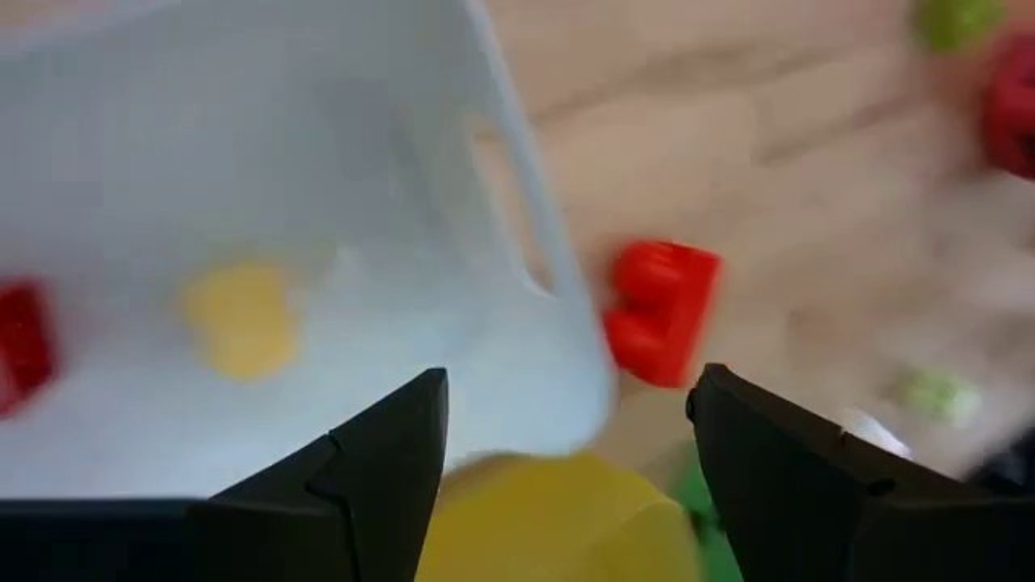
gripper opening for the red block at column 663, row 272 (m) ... 0.04
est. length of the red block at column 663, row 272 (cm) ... 6
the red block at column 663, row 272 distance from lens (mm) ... 223
